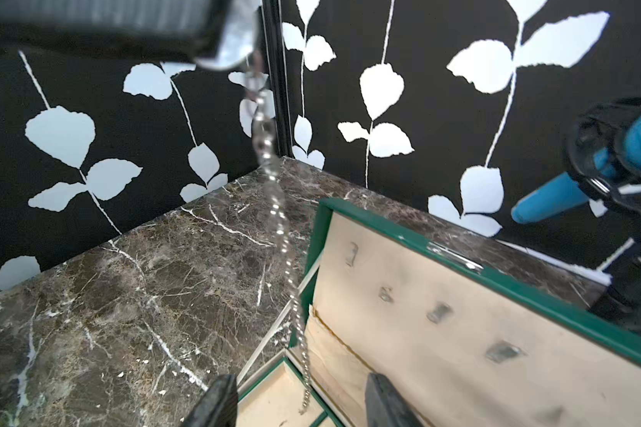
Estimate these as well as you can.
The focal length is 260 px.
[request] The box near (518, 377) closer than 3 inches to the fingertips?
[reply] no
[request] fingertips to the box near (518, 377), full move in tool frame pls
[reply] right: 5.2 inches / down: 2.1 inches / forward: 1.7 inches
